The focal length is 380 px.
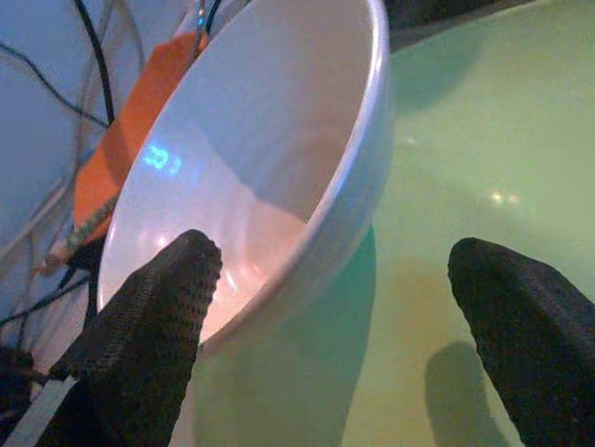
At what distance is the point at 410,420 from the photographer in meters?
0.113

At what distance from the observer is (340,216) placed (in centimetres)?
8.0

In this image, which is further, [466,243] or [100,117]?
[100,117]

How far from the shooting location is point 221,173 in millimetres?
181

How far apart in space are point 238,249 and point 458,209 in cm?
9.4

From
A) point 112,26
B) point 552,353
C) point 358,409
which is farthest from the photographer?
point 112,26

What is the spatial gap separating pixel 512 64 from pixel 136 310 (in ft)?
0.496

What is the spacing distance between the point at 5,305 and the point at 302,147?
0.469 m

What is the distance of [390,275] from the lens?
0.456 ft

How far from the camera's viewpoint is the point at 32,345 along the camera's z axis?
450 millimetres

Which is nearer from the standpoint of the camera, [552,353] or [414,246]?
[552,353]

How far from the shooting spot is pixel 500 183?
128mm

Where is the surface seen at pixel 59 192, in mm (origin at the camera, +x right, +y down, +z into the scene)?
(-282, -45, 434)

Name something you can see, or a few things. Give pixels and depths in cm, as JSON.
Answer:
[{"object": "plate", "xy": [456, 206], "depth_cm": 13.6}]

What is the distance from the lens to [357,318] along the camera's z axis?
140 mm

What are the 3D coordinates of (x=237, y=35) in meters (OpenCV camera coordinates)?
(-0.027, -0.083, 0.158)

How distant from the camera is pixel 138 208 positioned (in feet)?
0.552

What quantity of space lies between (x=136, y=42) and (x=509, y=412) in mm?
480
